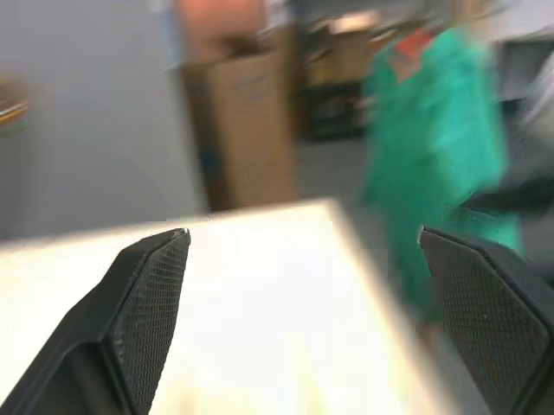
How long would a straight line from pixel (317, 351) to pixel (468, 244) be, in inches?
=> 7.4 in
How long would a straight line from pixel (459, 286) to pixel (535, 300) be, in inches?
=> 0.9 in
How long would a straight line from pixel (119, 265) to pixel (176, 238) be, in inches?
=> 0.9 in
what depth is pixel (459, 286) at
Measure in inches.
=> 3.3 in
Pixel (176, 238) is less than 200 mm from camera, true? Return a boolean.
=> True
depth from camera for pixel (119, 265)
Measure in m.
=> 0.073 m
